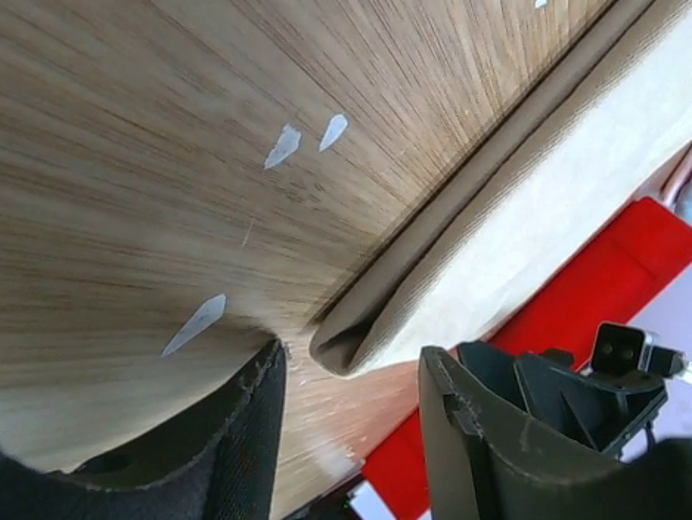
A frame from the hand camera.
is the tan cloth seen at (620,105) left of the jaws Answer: Nope.
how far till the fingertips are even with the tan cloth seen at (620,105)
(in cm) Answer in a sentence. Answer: Projected onto the approach axis, the distance from the fingertips to the tan cloth seen at (620,105) comes to 5.5 cm.
